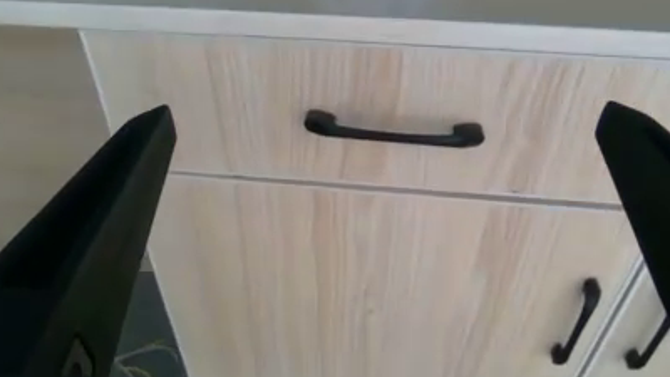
Prompt: Work out how far the spot at (320, 176) is from the camera's viewpoint.
Response: approximately 44.3 cm

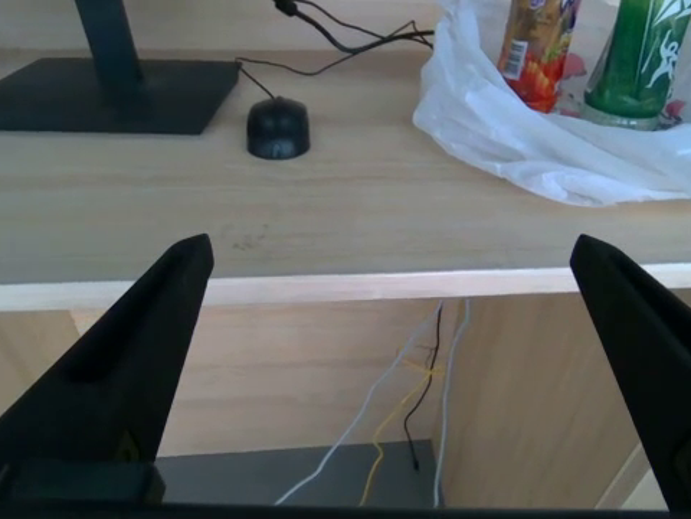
Prompt: Work out how far the shopping bag @ (621, 137) is from the camera's viewpoint.
Response: approximately 27.0 cm

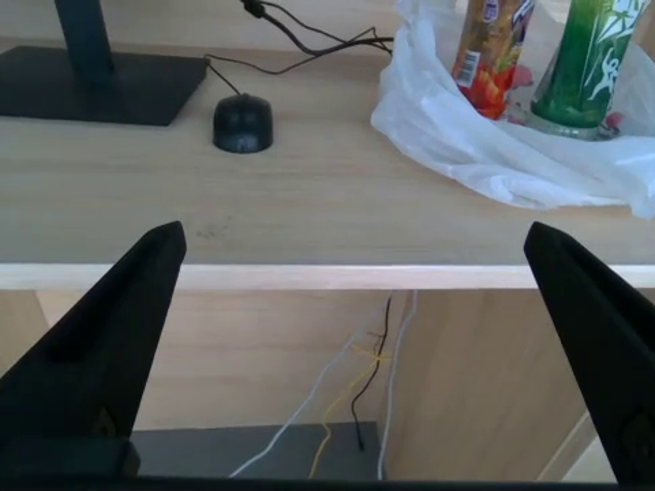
Prompt: Work out how far the spot at (284, 355) is from the camera's viewpoint.
Response: approximately 96.1 cm

